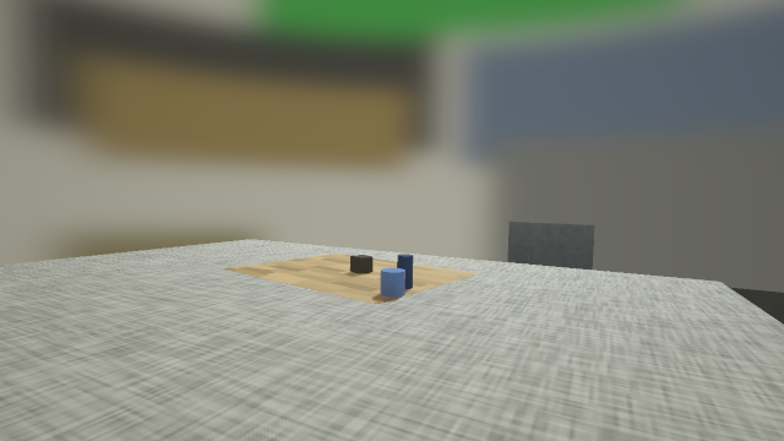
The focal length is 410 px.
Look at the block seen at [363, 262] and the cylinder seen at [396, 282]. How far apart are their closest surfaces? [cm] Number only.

12.1

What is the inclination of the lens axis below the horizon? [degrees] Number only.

3

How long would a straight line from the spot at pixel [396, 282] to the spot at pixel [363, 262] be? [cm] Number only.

15.4

